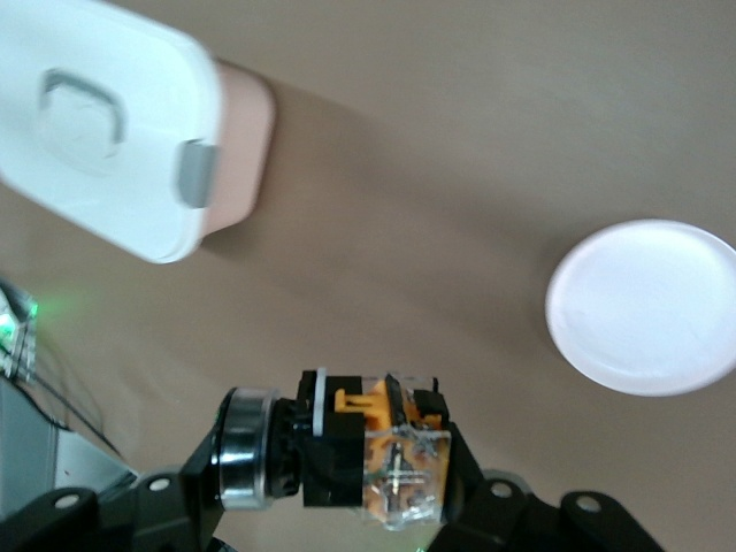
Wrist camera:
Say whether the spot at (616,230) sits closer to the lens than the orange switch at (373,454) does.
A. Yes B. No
B. No
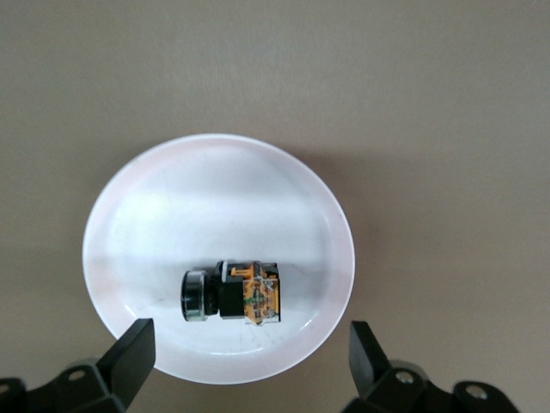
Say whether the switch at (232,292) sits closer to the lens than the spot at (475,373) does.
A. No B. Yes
B. Yes
